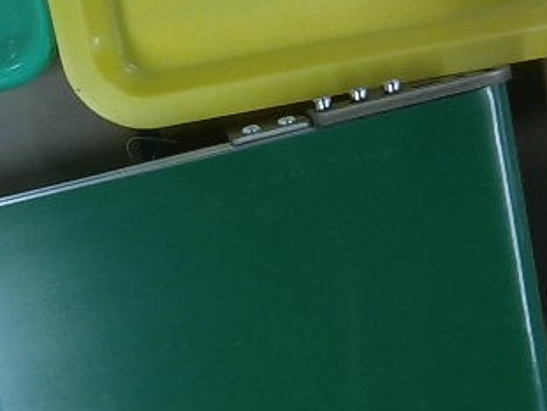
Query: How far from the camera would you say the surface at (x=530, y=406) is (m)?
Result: The camera is 0.365m from the surface at (x=530, y=406).
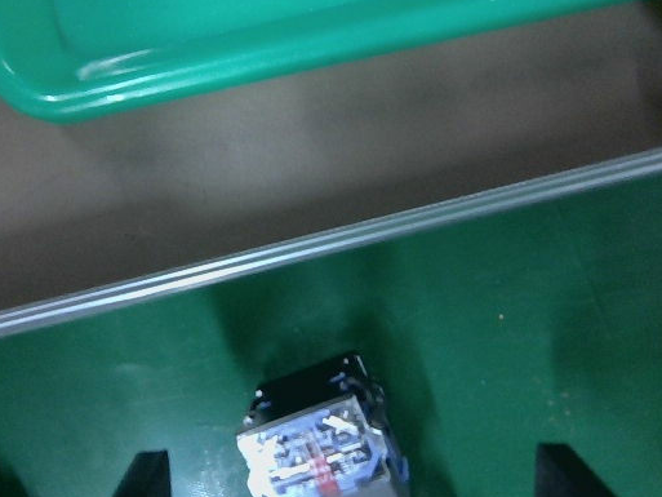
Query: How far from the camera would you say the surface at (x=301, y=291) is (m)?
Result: The camera is 0.174m from the surface at (x=301, y=291).
